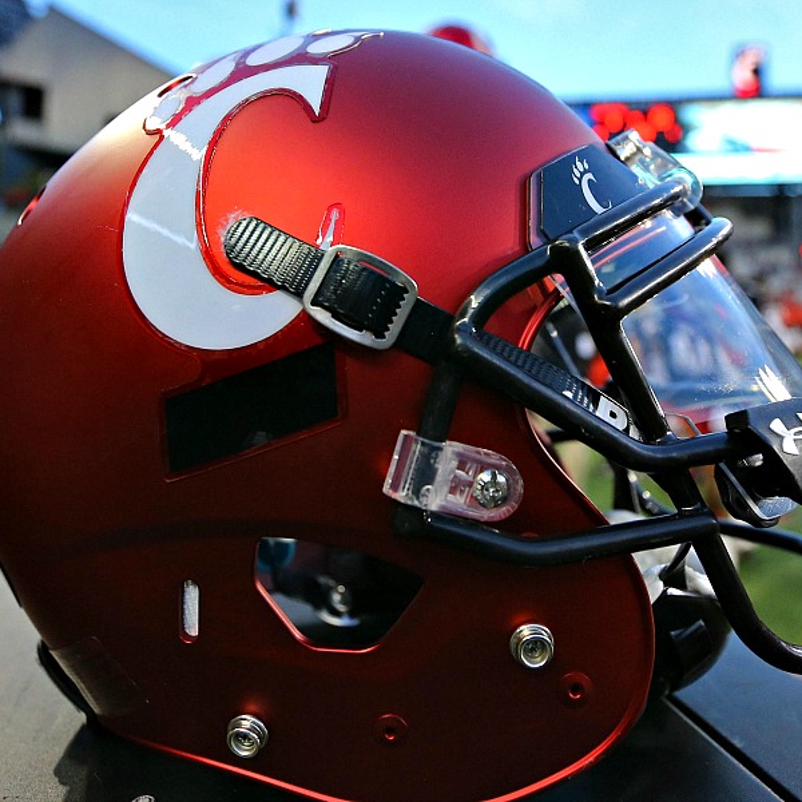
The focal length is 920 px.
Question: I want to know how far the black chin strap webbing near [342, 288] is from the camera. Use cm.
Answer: Its depth is about 32.5 centimeters.

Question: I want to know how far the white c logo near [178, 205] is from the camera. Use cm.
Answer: Its depth is about 35.4 centimeters.

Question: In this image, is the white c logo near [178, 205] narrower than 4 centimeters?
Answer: No

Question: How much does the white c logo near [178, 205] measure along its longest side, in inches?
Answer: Probably 4.5 inches.

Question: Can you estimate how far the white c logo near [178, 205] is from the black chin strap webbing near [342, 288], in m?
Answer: My estimate is 0.079 meters.

